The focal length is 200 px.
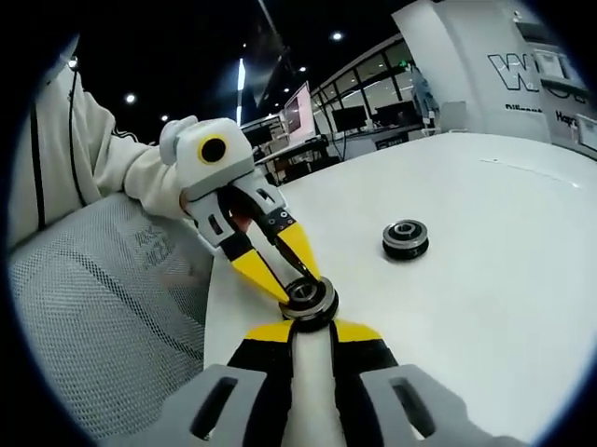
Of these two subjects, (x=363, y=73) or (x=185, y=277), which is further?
(x=363, y=73)

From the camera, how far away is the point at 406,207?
0.23m

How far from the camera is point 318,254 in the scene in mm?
207

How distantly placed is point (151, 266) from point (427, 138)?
3.444 feet

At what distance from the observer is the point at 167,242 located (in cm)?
23.0

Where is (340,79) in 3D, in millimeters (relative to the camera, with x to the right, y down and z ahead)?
(803, -3699, 3820)

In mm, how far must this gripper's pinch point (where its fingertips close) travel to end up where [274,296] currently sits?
31

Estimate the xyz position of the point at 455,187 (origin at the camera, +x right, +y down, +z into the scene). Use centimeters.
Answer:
(22.4, -6.2, 23.2)

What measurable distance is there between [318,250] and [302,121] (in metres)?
0.74

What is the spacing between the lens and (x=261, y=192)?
0.571 ft

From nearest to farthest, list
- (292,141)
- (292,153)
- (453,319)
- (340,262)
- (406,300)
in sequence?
(453,319), (406,300), (340,262), (292,153), (292,141)

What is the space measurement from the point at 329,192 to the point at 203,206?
0.28m

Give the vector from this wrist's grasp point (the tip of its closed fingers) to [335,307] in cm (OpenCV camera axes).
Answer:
(1.5, -0.7, 0.2)

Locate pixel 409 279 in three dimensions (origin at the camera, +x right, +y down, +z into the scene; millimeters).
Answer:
(77, 39, 133)

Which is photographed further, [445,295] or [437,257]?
[437,257]

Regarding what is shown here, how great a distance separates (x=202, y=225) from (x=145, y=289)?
109 mm

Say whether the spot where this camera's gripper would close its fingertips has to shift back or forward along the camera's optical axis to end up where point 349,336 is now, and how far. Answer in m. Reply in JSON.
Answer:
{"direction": "back", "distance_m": 0.043}

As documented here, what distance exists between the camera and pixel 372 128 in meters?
2.27

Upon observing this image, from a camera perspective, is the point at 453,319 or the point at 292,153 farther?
the point at 292,153

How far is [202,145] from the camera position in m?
0.13

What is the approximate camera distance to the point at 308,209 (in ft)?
1.12

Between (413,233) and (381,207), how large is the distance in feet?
0.37

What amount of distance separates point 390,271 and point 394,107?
351.6cm

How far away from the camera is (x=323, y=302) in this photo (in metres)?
0.12

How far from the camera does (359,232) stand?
0.22 m

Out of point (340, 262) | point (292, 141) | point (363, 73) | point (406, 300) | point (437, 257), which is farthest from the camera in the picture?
point (363, 73)

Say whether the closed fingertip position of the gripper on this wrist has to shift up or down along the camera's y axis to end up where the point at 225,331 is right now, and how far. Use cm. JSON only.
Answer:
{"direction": "down", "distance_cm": 2.7}
